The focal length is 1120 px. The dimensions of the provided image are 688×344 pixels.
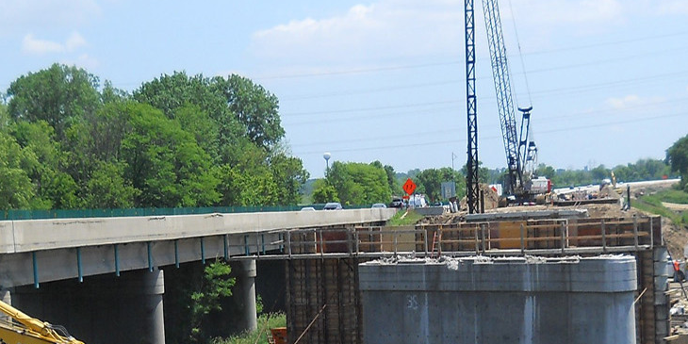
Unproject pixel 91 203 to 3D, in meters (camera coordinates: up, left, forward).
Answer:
(-2.15, 17.14, 76.67)

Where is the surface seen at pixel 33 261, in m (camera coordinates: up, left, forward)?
(-2.62, 9.05, 32.82)

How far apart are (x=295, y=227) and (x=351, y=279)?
1084cm

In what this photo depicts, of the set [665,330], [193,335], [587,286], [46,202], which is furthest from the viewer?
[46,202]

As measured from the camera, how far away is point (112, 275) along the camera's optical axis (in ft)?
147

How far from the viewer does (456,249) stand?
40.5m

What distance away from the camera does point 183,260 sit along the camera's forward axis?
143 ft

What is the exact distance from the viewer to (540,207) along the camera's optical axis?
59965 millimetres

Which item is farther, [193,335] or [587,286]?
[193,335]

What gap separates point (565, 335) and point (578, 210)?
20549mm

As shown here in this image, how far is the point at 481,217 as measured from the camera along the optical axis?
50.7 metres

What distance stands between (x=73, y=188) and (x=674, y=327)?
1749 inches

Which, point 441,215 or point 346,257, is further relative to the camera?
point 441,215

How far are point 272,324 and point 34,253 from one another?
21213mm

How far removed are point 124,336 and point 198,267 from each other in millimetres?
7662

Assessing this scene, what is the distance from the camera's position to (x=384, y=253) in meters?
39.6

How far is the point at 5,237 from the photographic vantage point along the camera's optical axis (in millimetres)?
30442

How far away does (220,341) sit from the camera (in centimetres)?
5100

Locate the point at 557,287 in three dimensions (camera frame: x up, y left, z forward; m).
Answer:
(-3.35, -6.16, 32.03)

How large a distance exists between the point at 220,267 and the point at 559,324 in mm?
21899

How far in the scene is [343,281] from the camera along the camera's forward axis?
43.6 meters

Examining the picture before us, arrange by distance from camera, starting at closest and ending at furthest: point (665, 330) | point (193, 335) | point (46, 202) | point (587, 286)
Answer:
point (587, 286) → point (665, 330) → point (193, 335) → point (46, 202)

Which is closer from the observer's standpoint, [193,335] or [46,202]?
[193,335]
